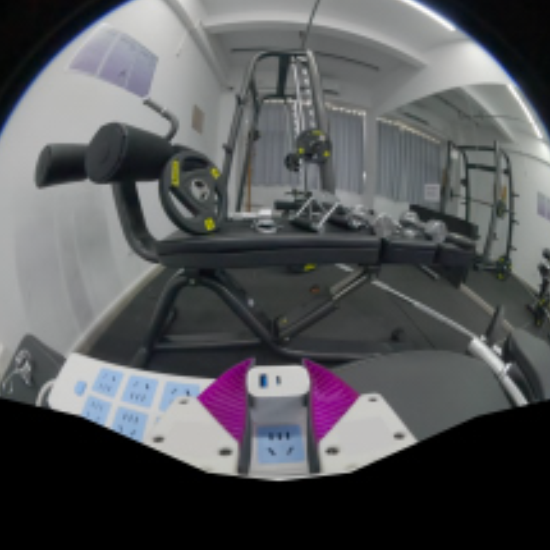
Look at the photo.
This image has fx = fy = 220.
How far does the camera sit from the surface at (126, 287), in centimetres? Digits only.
125.3
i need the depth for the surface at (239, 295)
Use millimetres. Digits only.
767
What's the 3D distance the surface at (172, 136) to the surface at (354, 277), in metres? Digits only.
0.788
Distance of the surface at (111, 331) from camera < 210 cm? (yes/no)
Yes.
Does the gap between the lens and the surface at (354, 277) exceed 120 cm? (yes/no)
No.
